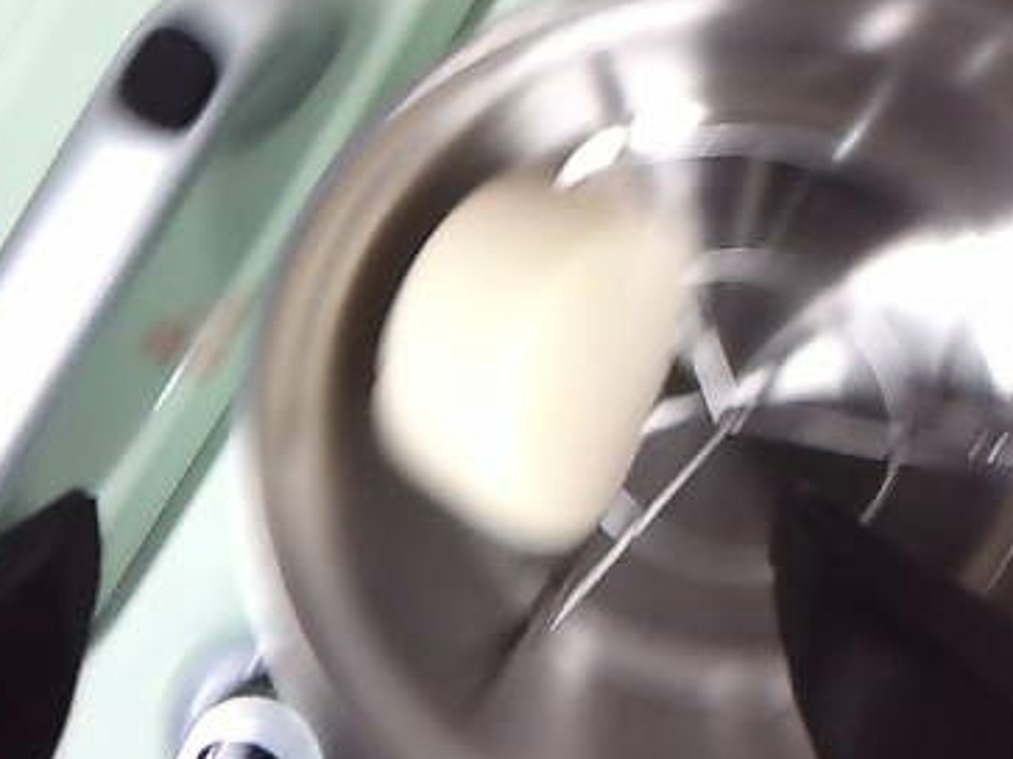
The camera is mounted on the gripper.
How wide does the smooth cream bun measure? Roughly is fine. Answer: My estimate is 47 mm.
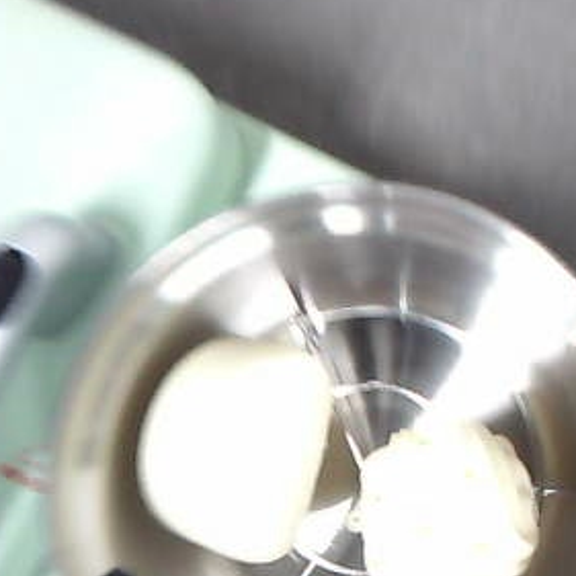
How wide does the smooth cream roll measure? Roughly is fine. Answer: My estimate is 51 mm.
